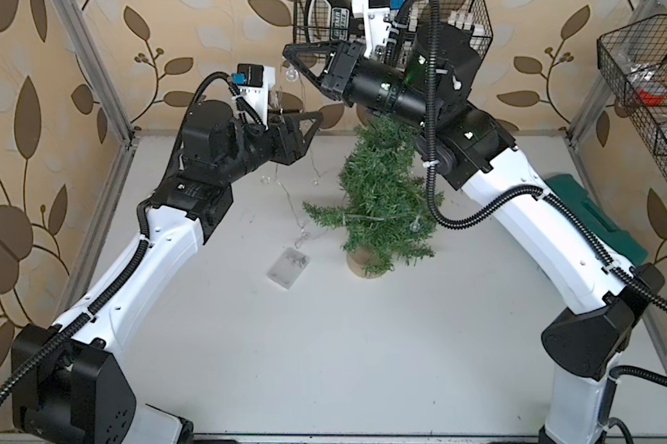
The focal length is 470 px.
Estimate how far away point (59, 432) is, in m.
0.434
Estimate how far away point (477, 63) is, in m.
0.483
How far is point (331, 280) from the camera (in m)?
0.970
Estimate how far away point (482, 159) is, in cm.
50.6
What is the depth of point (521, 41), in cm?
105.2
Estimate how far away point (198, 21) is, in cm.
102.8
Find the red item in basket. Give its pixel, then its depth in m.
(651, 99), 0.836 m
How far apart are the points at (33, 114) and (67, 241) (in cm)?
26.4
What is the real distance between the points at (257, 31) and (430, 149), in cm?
63.9
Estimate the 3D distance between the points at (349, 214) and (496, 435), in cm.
44.2
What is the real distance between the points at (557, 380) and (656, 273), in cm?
19.3
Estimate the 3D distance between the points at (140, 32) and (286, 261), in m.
0.600
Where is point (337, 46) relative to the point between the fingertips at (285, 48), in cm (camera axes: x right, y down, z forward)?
6.6, 0.7, -3.3
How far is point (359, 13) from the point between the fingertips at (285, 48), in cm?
10.3
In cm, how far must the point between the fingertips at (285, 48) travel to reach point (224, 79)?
12.1
